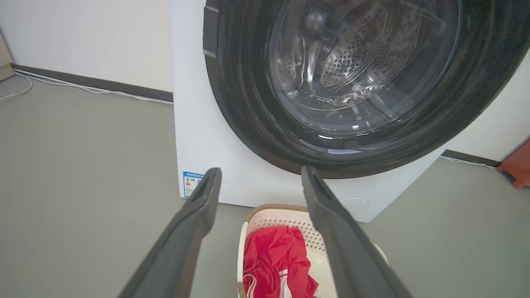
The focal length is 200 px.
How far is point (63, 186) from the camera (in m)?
0.543
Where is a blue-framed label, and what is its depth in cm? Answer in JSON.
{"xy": [192, 177], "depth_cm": 52.6}
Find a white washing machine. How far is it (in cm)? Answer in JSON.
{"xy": [337, 86], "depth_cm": 41.2}
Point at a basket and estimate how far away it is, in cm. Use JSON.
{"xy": [269, 215], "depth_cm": 48.8}
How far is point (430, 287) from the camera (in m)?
0.541
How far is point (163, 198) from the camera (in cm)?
58.4
